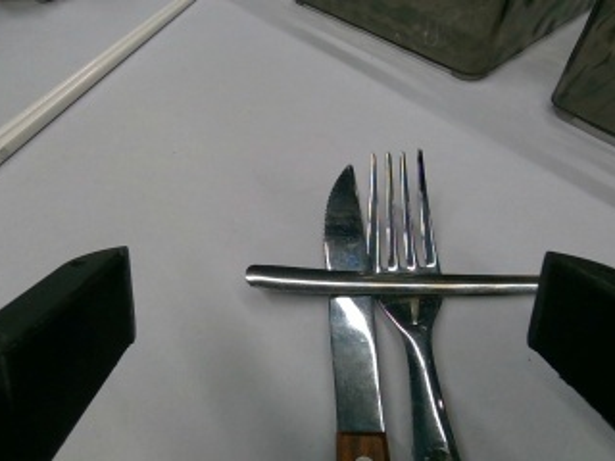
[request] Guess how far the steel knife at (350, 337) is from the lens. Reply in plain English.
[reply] That's 13.0 cm.
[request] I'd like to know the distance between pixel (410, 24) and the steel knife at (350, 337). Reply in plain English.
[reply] Just about 16.9 cm.
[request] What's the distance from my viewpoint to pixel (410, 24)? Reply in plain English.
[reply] Around 21.7 cm.
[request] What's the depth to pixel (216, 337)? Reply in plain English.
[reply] Estimated at 13.6 cm.
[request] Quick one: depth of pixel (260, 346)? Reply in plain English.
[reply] 13.3 cm from the camera.
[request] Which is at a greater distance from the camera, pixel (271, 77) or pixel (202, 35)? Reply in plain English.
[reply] Pixel (202, 35).
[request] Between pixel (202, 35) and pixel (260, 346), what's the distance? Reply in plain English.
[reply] It's about 21.4 cm.
